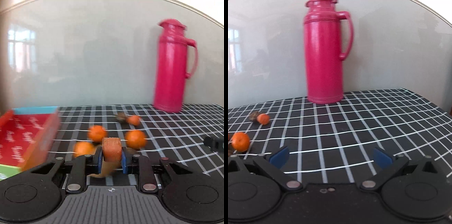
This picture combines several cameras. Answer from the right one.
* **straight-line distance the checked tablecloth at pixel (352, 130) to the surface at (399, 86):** 0.47m
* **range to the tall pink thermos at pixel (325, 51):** 0.37m
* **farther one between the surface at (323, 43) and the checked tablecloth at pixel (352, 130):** The surface at (323, 43)
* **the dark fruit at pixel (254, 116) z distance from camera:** 0.30m
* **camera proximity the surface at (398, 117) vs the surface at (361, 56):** The surface at (398, 117)
